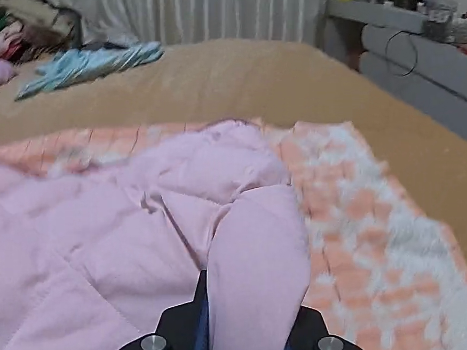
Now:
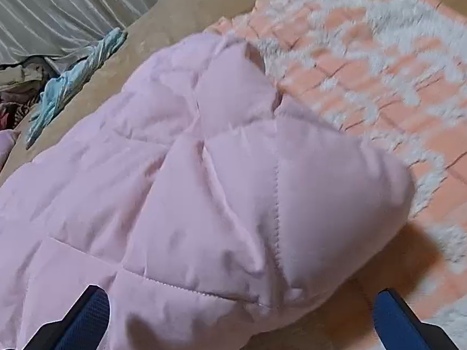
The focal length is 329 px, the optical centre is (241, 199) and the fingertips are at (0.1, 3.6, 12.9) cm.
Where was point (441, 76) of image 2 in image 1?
[422, 328]
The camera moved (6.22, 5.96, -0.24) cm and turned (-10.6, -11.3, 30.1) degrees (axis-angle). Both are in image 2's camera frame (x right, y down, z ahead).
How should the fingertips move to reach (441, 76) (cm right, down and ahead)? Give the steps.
Match in image 1: (422, 328)
Lens distortion: too large to triangulate
Depth by eye ≈ 19.5 cm
Right of the camera ≈ 14.7 cm
Down from the camera ≈ -9.0 cm
From the fingertips = (right, down, depth) - fingertips = (14.7, -9.0, 19.5) - (0.1, 3.6, 12.9) = (14.6, -12.6, 6.6) cm
Between the fingers? no
